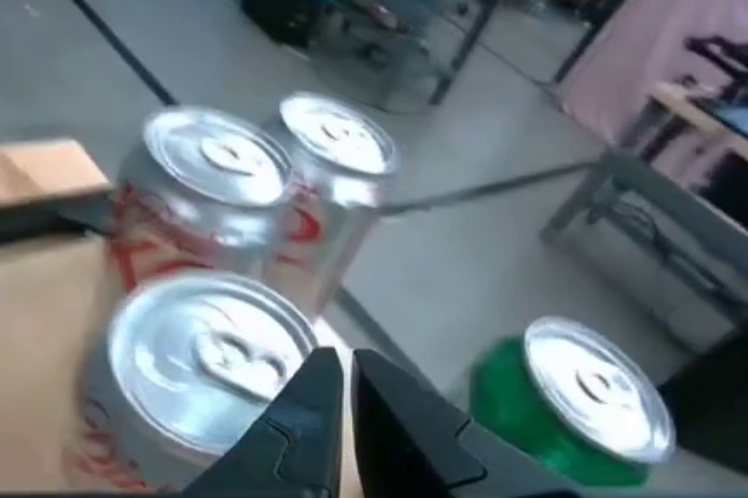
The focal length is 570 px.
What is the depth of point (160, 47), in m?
2.605
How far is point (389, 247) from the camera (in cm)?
219.2
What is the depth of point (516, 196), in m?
2.917
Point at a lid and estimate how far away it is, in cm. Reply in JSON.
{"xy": [603, 396], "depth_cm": 17.9}
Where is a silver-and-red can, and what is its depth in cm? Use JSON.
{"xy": [205, 179], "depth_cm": 18.6}
